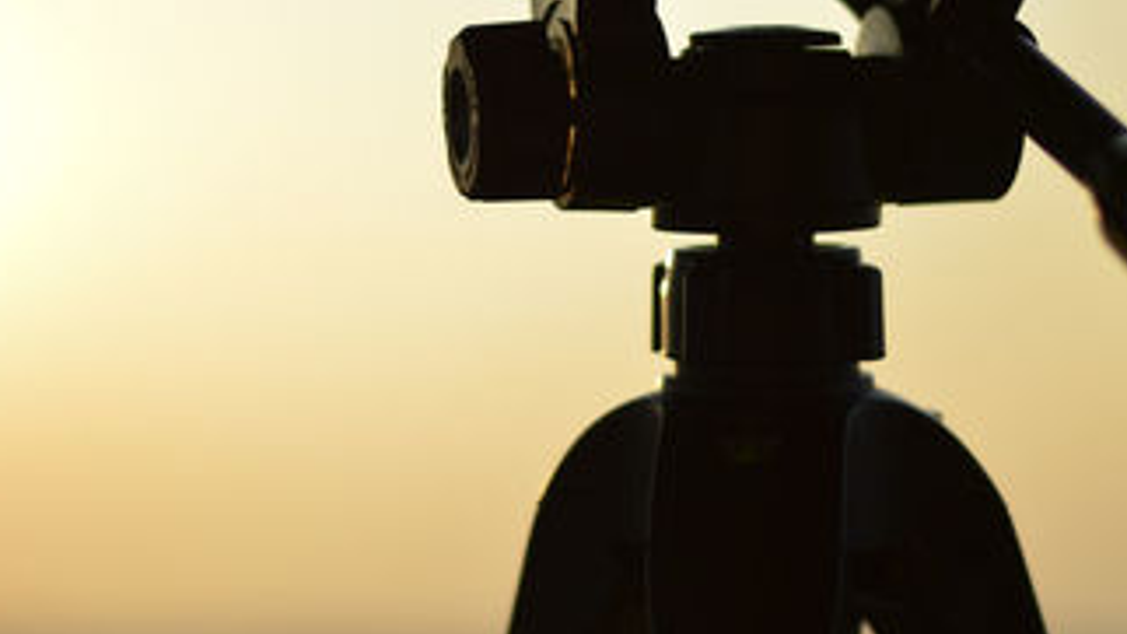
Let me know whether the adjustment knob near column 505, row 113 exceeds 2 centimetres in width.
Yes.

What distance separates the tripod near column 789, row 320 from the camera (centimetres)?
Approximately 73.4 centimetres.

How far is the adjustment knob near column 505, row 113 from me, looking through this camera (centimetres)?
Approximately 72.6 centimetres.

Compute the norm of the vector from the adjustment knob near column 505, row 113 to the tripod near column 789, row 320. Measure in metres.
Approximately 0.080 metres.

